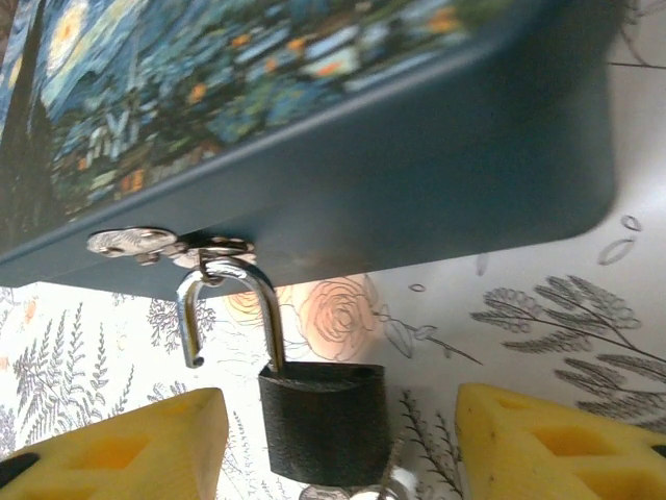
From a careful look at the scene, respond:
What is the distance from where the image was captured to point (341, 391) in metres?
0.090

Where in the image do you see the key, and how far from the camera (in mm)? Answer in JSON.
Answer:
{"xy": [388, 481], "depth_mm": 102}

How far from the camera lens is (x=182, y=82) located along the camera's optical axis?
0.063 metres

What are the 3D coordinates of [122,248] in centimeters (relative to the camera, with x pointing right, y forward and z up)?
(-4.3, 8.2, 0.0)

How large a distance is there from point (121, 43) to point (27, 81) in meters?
0.060

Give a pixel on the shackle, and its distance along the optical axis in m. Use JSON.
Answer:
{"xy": [225, 302], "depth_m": 0.158}

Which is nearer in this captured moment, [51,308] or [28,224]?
[28,224]

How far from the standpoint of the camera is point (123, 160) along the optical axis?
0.225 feet

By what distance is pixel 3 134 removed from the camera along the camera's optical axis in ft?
0.395

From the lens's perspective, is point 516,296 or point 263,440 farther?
point 263,440

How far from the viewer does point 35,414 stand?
0.231 m

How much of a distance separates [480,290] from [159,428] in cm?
7.8

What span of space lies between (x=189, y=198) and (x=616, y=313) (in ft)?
0.289

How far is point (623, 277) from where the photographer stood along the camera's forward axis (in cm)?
8.6

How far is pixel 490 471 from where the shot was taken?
75mm

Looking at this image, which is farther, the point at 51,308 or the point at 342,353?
the point at 51,308

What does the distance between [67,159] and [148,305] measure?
0.118 meters

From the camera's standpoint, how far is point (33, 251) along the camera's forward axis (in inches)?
3.49

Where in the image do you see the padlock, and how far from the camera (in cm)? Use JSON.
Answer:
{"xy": [323, 417], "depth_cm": 9.1}

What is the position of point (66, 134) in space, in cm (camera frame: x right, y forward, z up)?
(-6.0, 8.9, 2.5)

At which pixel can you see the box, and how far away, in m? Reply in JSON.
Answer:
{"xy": [364, 156], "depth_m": 0.050}
